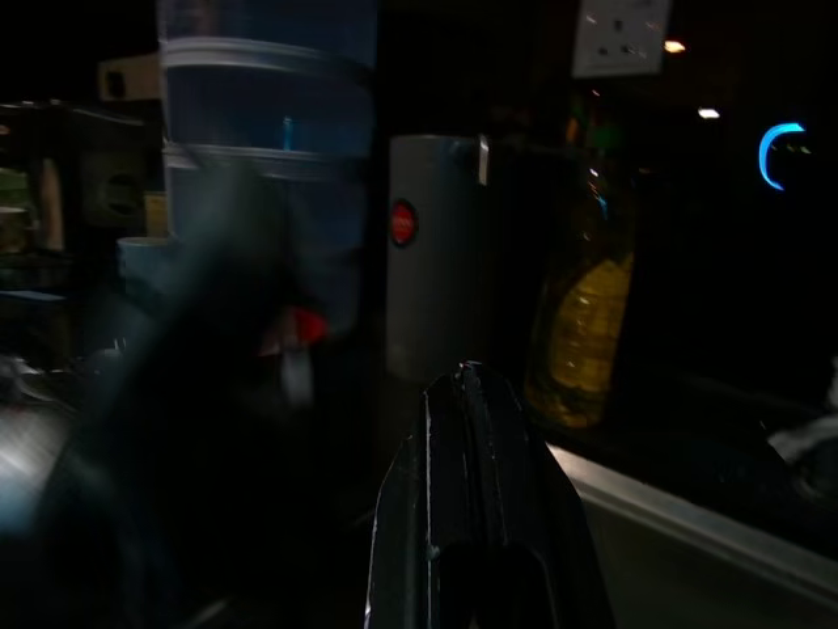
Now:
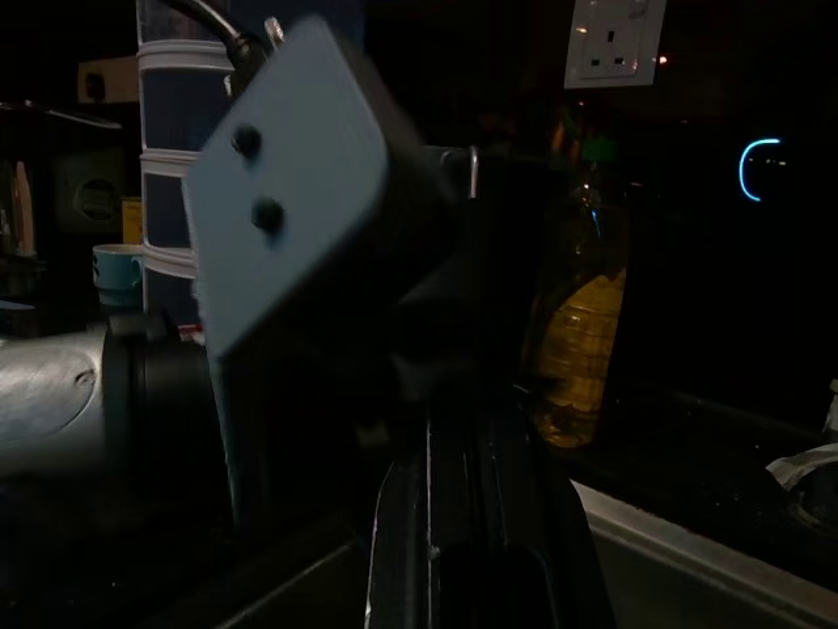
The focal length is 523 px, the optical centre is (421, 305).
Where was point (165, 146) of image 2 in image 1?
[189, 140]
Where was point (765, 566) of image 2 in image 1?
[767, 537]
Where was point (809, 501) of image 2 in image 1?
[813, 476]
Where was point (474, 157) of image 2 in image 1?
[484, 145]
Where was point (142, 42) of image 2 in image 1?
[163, 41]
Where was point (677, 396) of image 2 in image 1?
[685, 377]
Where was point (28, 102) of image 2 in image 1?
[54, 101]
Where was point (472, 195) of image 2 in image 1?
[481, 182]
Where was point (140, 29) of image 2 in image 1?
[162, 28]
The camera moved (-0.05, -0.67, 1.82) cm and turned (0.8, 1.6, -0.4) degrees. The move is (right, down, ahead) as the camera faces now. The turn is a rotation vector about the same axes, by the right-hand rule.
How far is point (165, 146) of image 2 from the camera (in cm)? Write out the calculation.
Match in image 1: (189, 140)
Lens distortion: small
Corrected for the turn = (189, 140) rotated by (-0.8, -1.6, 0.4) degrees = (174, 144)
Shift in x = 174 - 165 = 9 px, too small to triangulate
Depth by eye ≈ 53.5 cm
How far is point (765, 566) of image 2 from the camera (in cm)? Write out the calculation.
Match in image 1: (767, 537)
Lens distortion: small
Corrected for the turn = (767, 537) rotated by (-0.8, -1.6, 0.4) degrees = (747, 544)
Shift in y = 544 - 566 = -22 px
Pixels from centre = 544 - 305 = 239 px
Depth = (focal length * move down - pixels from centre * move ahead) / shift = (523 * (-0.67) - 239 * 1.82) / (-22) = (-350.41 - 434.98) / (-22) = -785.39 / (-22) = 35.7 cm
